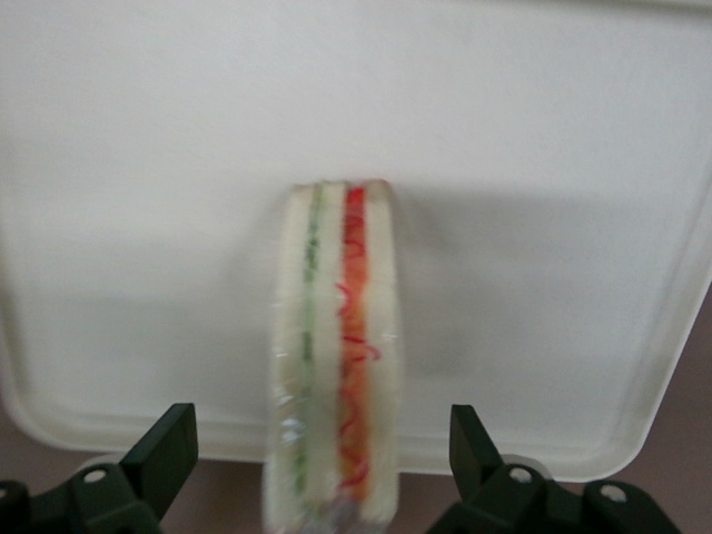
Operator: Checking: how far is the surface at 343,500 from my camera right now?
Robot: 16.3 centimeters
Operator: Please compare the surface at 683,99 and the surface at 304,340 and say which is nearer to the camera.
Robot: The surface at 304,340
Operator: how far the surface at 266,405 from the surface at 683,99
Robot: 27.2 centimeters
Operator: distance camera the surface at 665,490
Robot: 29.0 centimeters
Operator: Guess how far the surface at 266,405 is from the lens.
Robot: 26.3 centimeters
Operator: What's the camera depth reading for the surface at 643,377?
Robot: 25.7 centimeters
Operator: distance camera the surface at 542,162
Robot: 21.4 centimeters
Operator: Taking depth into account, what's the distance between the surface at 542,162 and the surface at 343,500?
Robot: 17.9 centimeters
